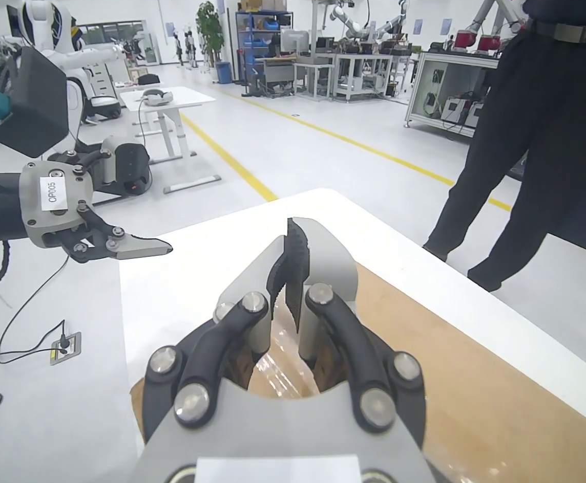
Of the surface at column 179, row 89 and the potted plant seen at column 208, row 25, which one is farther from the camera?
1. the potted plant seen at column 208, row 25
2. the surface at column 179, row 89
1
